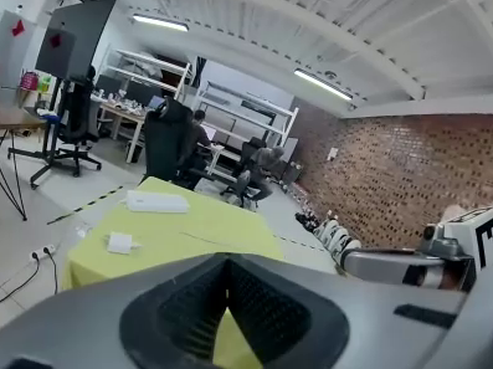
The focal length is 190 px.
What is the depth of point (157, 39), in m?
3.762
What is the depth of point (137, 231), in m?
0.470
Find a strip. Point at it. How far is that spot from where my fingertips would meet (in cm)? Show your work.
Where the fingertips would meet: pixel (237, 249), depth ≈ 11.0 cm
Strip: pixel (157, 204), depth ≈ 60.2 cm
Ahead = object depth - fingertip depth = 60.2 - 11.0 = 49.2 cm
Right of the fingertips ≈ -23.6 cm
Down from the fingertips ≈ 8.4 cm
Distance = sqrt(ahead^2 + right^2 + down^2) = sqrt(49.2^2 + (-23.6)^2 + 8.4^2) = 55.2 cm
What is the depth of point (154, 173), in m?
1.216
